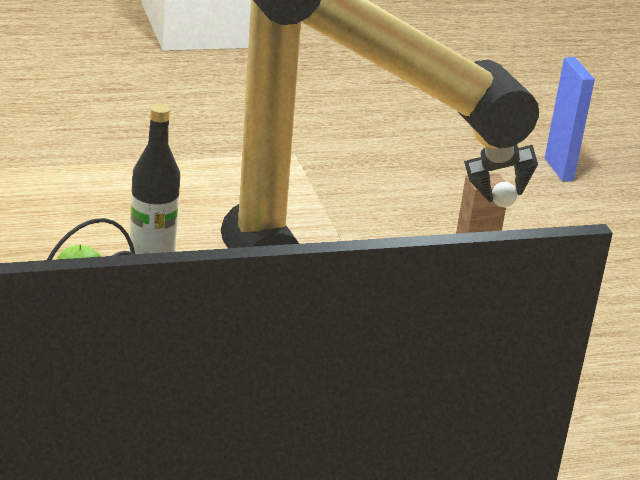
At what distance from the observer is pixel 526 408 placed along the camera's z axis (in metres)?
2.044

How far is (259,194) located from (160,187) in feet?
0.556

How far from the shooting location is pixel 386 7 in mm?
5639

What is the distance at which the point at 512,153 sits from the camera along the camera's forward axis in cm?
267.7

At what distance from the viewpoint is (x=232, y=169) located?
3.075 meters

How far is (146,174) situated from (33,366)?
859 mm

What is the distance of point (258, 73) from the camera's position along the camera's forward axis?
247.0cm

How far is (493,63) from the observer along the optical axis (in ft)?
8.462

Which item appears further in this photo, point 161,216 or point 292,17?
point 161,216

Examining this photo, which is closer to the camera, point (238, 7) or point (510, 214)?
point (510, 214)

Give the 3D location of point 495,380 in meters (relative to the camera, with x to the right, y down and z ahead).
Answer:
(0.209, 0.167, 2.005)

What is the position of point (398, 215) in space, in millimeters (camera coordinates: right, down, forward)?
(209, -65, 4487)

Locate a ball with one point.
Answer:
[504, 194]

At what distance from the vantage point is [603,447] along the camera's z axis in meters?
3.724

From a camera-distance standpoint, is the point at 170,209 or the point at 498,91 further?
the point at 170,209

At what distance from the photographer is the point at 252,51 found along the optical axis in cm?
246.3

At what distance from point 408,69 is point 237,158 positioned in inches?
27.40

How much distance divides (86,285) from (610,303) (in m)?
2.641
